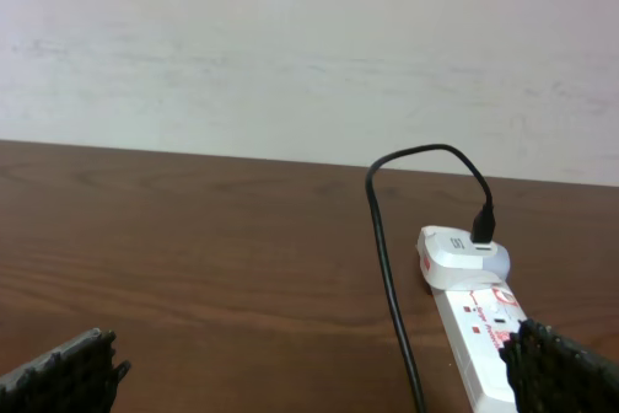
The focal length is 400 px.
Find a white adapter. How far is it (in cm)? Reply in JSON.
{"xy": [466, 268], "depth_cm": 32.7}
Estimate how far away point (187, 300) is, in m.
0.340
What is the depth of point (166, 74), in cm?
55.9
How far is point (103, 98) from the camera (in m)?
0.583
